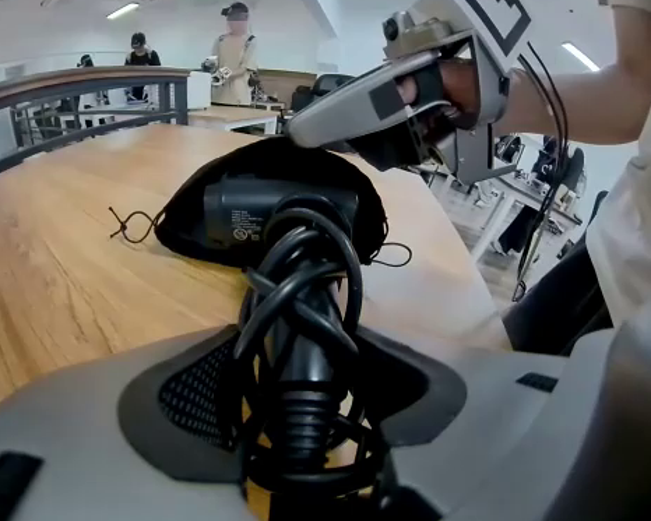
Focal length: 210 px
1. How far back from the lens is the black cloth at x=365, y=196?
16.0 cm
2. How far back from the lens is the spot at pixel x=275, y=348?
10.0 cm
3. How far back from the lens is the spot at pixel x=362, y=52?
262.7 cm
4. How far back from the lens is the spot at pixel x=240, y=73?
127.5 cm
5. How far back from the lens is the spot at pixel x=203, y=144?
41.1 cm
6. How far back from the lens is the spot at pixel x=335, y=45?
257.6 cm
